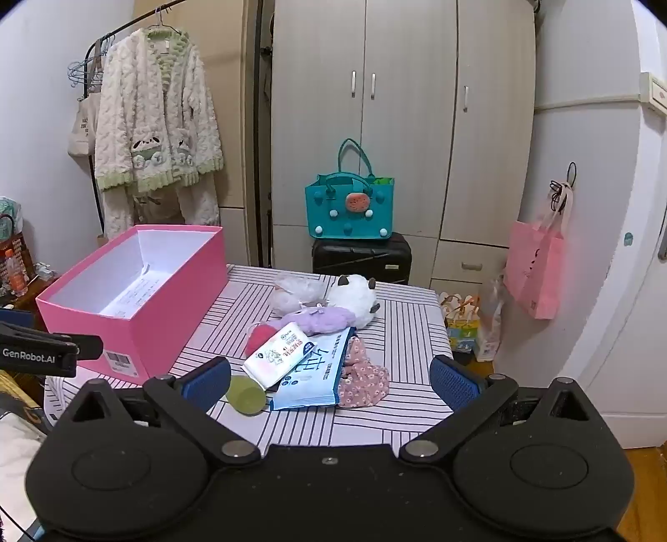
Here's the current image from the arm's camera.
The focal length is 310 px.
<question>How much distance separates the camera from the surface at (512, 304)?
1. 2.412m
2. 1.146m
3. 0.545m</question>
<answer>2</answer>
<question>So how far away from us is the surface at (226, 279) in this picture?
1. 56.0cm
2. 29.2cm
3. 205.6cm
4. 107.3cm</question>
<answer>1</answer>
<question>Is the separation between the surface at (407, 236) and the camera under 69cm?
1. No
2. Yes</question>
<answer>1</answer>
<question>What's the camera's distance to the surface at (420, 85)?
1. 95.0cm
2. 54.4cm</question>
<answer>1</answer>
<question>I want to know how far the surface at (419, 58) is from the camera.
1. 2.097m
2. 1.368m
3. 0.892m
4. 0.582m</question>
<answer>3</answer>
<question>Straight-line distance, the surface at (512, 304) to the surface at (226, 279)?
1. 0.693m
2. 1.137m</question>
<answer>2</answer>
